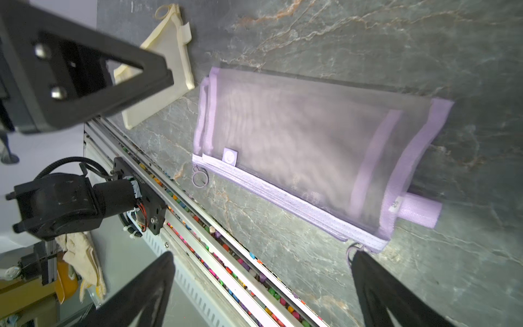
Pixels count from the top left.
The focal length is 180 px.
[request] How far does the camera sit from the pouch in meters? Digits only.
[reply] 0.193
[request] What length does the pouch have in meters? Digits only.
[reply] 0.255
